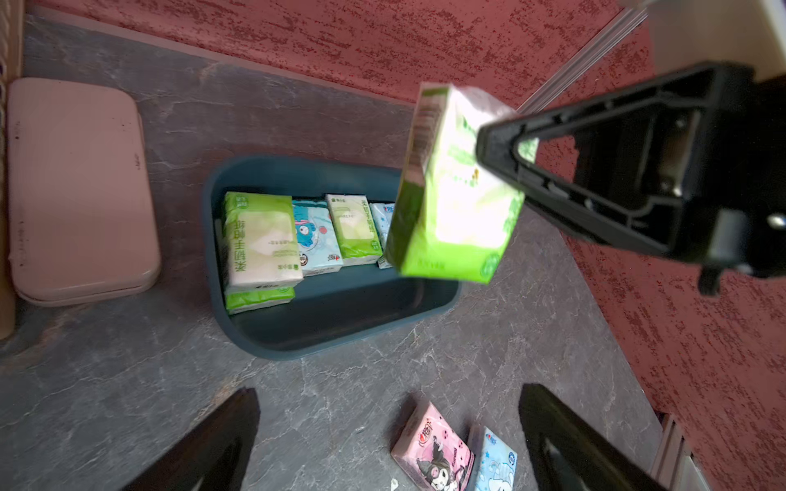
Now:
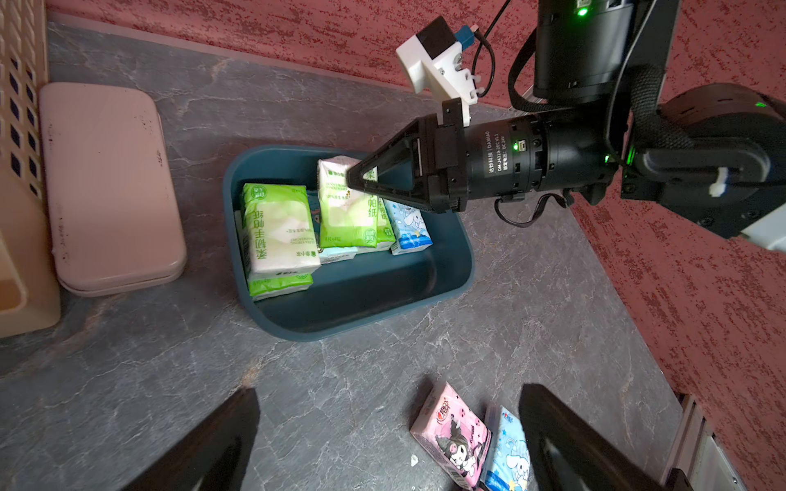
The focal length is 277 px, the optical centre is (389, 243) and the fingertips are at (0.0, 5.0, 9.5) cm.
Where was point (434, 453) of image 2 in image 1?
[415, 477]
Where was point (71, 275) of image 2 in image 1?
[29, 283]
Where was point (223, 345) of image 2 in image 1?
[195, 361]
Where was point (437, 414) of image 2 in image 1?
[419, 436]
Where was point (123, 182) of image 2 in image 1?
[94, 185]
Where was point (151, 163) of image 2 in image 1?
[128, 166]
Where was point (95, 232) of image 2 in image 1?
[60, 237]
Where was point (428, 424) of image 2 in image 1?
[410, 446]
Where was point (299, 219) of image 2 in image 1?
[282, 230]
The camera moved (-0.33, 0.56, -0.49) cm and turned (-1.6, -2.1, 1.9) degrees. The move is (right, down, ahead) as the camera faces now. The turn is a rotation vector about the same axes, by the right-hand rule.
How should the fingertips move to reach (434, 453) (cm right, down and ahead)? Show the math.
Match in image 1: (415, 477)
Lens distortion: small, but non-square pixels can throw off triangulation
Depth by eye ≈ 26.1 cm
Right of the camera ≈ 4.2 cm
Down from the camera ≈ 18.6 cm
Offset = (right, down, depth) − fingertips = (4.2, 18.6, 26.1) − (0.0, 5.0, 9.5) = (4.2, 13.6, 16.6) cm
Between the fingers? no
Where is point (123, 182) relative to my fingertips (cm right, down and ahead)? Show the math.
Match in image 1: (94, 185)
Lens distortion: small
Corrected for the turn = (94, 185) rotated by (1.6, 2.1, -1.9) degrees = (112, 189)
Shift in x = 112 − 123 = -11 px
Pixels from centre = 112 − 389 = -277 px
Depth = (focal length × move right − pixels from centre × move ahead) / shift = (277 × (-0.33) − (-277) × (-0.49)) / (-11) = (-91.41 − 135.73) / (-11) = -227.14 / (-11) = 20.6 cm
Right of the camera ≈ -19.9 cm
Down from the camera ≈ -4.3 cm
Offset = (right, down, depth) − fingertips = (-19.9, -4.3, 20.6) − (0.0, 5.0, 9.5) = (-19.9, -9.3, 11.1) cm
Between the fingers? no
